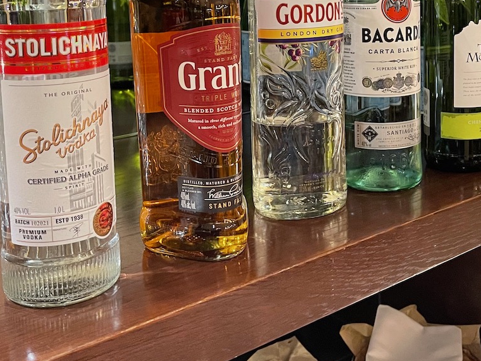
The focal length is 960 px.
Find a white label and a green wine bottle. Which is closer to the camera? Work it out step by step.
White label: at (58, 158), depth ≈ 64.3 cm
Green wine bottle: at (459, 49), depth ≈ 90.7 cm
Comparison: 64.3 < 90.7
Closer to the camera: white label
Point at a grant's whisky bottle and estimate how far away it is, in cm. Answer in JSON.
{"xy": [190, 83], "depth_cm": 71.0}
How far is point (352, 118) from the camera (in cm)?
88.0
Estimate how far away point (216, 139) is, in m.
0.72
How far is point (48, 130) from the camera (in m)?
0.64
